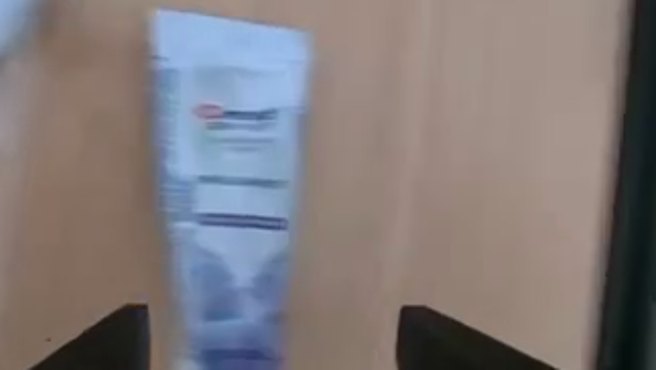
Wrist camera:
Estimate how far point (256, 47) lies from point (352, 3) in the physical scene.
1) 96 millimeters
2) 29 millimeters
3) 53 millimeters
2
Estimate how far point (525, 188) lies from point (462, 194) in the physical scene. In mm, please.
19 millimeters.
Estimate how far point (130, 53) lies from point (43, 133) in the physical scene.
1) 52 millimeters
2) 26 millimeters
2
In this photo, does point (256, 47) lie less than 80 millimeters from the point the shot was taken from?
1) Yes
2) No
2
